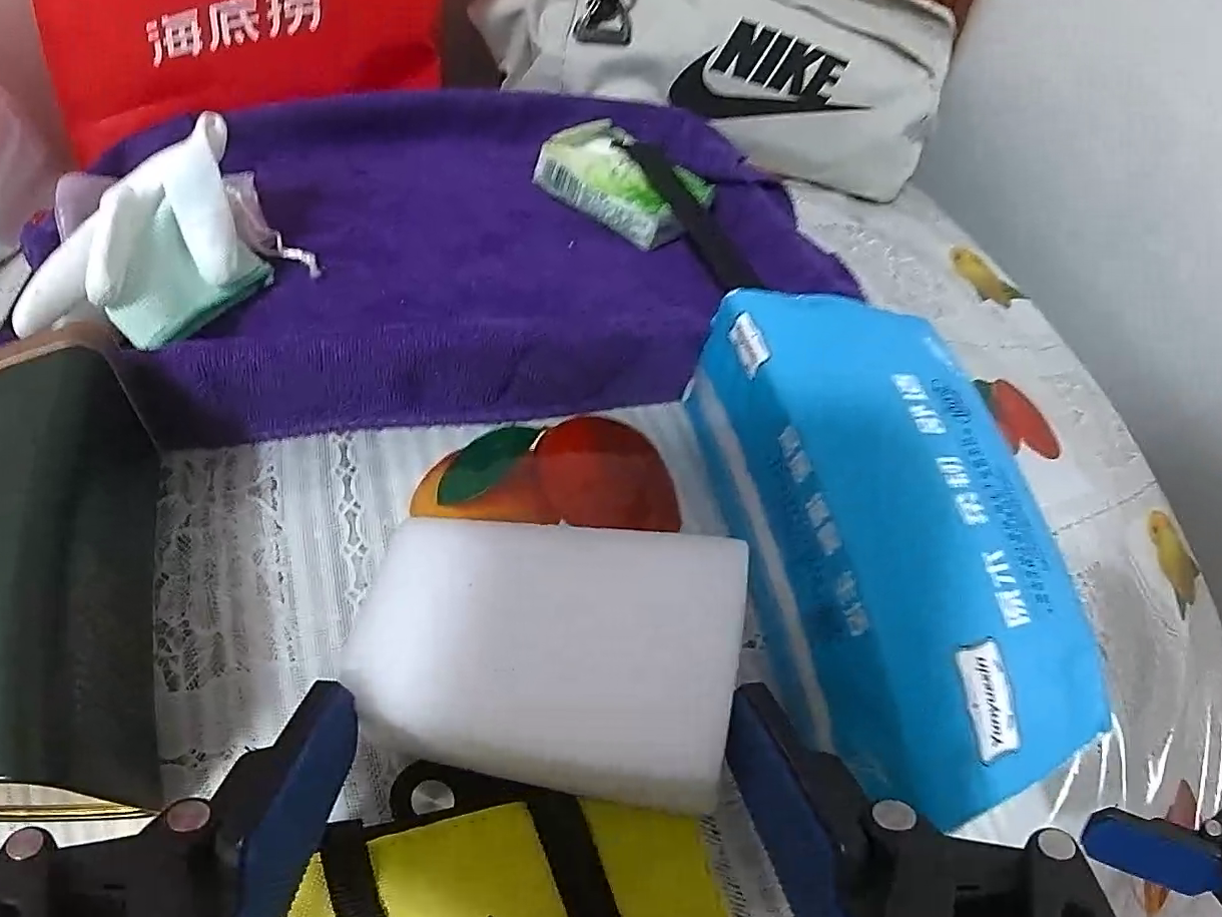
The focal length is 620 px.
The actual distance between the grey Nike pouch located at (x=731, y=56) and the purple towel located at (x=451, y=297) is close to 24.3 centimetres.
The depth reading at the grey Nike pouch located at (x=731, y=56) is 26.8 centimetres.
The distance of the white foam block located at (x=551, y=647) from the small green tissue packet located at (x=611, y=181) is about 22.9 centimetres.
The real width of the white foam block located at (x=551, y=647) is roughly 5.2 centimetres.
